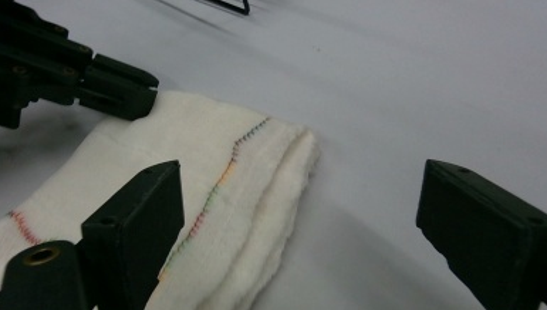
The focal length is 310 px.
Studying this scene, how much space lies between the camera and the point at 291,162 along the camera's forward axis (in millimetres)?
157

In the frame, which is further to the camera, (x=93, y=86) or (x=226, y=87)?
(x=226, y=87)

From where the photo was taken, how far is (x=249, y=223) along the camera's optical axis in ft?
0.461

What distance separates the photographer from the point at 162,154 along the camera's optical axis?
0.169 meters

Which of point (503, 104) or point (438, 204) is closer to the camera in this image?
point (438, 204)

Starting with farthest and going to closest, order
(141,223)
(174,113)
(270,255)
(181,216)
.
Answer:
1. (174,113)
2. (270,255)
3. (181,216)
4. (141,223)

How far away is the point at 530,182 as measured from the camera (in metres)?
0.141

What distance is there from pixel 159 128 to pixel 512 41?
0.226 metres

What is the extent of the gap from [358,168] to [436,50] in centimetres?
10.8

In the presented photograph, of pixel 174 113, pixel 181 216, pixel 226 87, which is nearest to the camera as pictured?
pixel 181 216

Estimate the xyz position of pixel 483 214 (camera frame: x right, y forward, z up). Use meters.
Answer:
(0.048, 0.070, -0.013)

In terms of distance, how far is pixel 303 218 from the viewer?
0.150 m

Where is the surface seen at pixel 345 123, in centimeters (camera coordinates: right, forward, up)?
(4.2, 18.0, 1.9)

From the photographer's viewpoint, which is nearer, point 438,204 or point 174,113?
point 438,204

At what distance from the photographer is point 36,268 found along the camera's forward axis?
0.057 meters

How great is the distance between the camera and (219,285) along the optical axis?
130 millimetres

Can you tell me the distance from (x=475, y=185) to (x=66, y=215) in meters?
0.188

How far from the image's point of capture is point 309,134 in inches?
6.50

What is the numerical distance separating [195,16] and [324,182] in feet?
0.703

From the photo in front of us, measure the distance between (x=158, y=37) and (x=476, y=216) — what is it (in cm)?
27.9

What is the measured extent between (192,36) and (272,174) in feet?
0.572

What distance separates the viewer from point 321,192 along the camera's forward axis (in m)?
0.156

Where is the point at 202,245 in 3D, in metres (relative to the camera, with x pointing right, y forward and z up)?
(-0.031, 0.136, -0.040)
